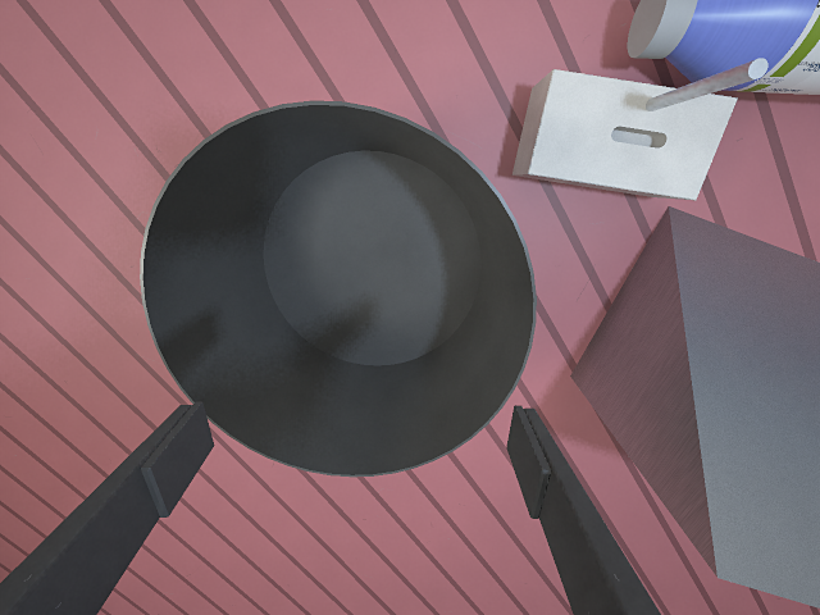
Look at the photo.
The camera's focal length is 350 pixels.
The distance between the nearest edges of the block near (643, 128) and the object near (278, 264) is 1 inch.
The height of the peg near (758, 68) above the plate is 2 inches.
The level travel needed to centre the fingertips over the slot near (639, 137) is 6 inches.
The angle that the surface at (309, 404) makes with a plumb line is 4°.
